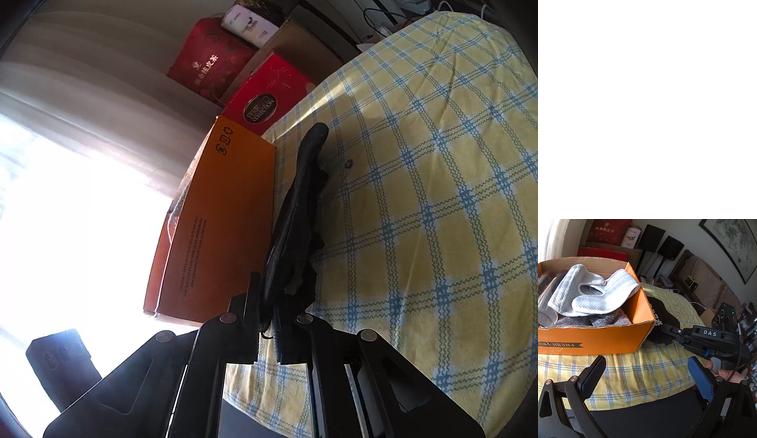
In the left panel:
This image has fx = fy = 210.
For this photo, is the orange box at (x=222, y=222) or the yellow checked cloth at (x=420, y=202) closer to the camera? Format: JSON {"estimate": "yellow checked cloth"}
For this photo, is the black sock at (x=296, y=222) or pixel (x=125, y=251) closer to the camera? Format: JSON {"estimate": "black sock at (x=296, y=222)"}
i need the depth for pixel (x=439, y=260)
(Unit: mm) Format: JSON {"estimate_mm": 80}
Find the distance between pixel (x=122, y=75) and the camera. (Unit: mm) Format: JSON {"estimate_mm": 408}
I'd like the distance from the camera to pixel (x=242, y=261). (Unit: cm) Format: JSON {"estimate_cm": 18.0}
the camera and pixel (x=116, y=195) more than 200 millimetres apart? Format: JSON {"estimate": true}
